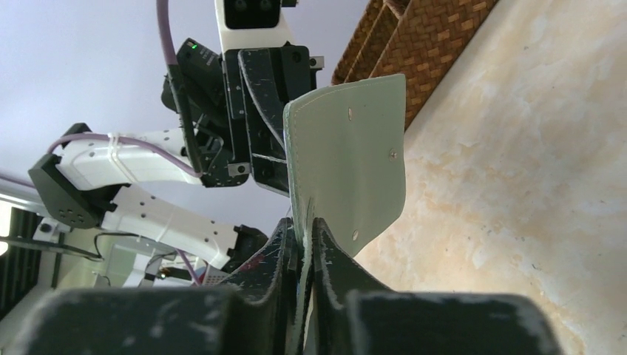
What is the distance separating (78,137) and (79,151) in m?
0.021

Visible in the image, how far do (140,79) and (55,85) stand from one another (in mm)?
187

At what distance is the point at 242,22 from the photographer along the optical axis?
0.787ft

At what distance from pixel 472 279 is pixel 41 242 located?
0.942 m

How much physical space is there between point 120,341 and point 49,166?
467 mm

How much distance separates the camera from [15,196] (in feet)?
2.572

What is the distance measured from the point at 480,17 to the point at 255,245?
0.455 m

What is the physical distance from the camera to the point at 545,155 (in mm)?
213

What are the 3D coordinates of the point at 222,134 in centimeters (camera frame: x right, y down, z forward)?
(-9.4, -4.7, 33.0)

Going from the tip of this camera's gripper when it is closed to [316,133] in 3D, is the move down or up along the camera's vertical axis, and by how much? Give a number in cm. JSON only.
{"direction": "up", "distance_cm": 4.0}

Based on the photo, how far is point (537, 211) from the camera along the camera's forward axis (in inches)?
8.08

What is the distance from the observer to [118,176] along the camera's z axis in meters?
0.410

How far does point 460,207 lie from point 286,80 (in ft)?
0.588

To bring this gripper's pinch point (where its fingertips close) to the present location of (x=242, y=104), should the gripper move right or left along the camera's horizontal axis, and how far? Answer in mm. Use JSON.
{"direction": "left", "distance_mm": 50}

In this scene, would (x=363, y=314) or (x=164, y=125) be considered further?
(x=164, y=125)

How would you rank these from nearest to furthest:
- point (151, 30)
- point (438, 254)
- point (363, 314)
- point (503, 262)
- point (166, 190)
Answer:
1. point (363, 314)
2. point (503, 262)
3. point (438, 254)
4. point (151, 30)
5. point (166, 190)

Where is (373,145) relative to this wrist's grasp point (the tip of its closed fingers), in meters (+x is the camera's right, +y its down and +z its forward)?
(0.038, -0.040, 0.033)

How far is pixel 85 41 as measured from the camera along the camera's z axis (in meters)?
0.670

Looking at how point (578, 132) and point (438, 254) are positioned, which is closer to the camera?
point (578, 132)

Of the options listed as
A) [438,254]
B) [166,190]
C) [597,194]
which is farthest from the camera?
[166,190]

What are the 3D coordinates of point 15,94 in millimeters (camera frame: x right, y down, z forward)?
(-666, -191, 706)

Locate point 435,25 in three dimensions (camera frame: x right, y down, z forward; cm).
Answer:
(12.6, -15.9, 32.6)

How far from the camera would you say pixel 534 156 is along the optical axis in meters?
0.221

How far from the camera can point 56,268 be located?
150.98 inches

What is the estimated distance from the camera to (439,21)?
0.324 metres

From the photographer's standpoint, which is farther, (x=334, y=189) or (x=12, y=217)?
(x=12, y=217)

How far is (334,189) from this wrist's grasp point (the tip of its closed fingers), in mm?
22
